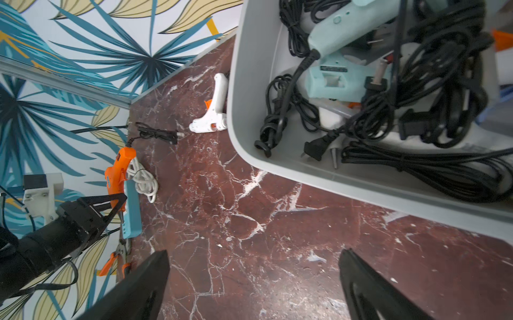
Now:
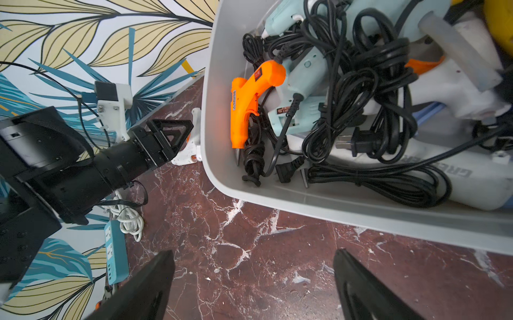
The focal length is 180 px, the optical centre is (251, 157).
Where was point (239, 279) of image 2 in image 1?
[251, 249]
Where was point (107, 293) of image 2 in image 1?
[121, 245]
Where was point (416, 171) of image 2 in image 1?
[478, 162]
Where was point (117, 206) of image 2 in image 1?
[132, 167]
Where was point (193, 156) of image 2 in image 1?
[213, 124]
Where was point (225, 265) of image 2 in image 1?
[238, 235]
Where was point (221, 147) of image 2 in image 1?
[251, 115]
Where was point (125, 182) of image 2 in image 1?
moved
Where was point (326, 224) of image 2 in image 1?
[351, 209]
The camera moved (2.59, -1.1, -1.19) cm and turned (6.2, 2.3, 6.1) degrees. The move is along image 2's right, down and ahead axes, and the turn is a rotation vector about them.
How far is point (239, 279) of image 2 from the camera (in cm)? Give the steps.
In image 1: (251, 249)
Lens distortion: small, but non-square pixels can throw off triangulation
Estimated depth ≈ 30.0 cm
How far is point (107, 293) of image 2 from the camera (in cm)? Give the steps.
In image 1: (121, 245)
Lens distortion: small, but non-square pixels can throw off triangulation
Estimated depth ≈ 52.7 cm
